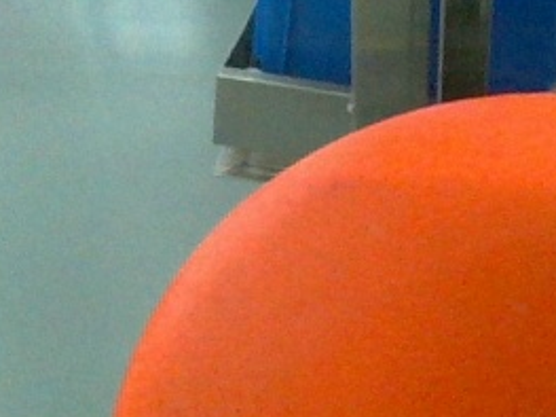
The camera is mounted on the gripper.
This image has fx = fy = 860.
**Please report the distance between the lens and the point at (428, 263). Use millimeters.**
about 67 mm

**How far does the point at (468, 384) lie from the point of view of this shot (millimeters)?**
about 60 mm

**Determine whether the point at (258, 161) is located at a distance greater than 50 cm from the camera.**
yep

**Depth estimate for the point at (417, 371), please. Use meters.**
about 0.062 m

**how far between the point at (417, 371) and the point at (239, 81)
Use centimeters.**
about 75.5 cm

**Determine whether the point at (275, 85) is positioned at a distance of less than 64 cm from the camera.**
nope

